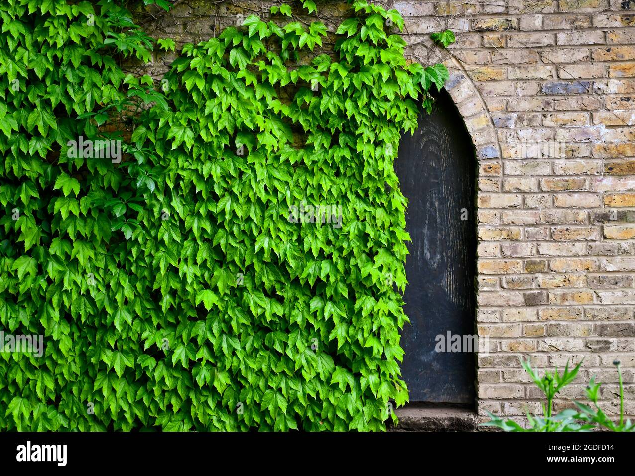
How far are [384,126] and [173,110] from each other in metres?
1.28

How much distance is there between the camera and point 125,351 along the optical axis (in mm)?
2903

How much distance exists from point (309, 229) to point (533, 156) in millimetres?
1427

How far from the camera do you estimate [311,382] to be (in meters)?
2.92

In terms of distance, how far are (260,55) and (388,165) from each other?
3.39 ft

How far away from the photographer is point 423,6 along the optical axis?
2.92 metres

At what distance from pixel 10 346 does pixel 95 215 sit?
94 cm

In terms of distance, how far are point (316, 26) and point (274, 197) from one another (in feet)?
3.42

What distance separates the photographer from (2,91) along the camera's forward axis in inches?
110

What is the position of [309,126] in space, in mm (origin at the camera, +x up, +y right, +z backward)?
(669, -51, -2896)

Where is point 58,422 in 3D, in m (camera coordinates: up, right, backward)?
(-1.12, -1.56, -2.90)

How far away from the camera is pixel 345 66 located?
2888 millimetres

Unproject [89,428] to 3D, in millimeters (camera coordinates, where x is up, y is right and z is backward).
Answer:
(-1155, -1383, -2915)

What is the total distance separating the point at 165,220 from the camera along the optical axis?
285 cm

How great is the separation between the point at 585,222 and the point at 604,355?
82 cm

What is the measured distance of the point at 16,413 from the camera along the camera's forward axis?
2851mm

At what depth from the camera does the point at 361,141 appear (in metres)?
2.88

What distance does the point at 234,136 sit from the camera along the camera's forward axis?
9.61ft
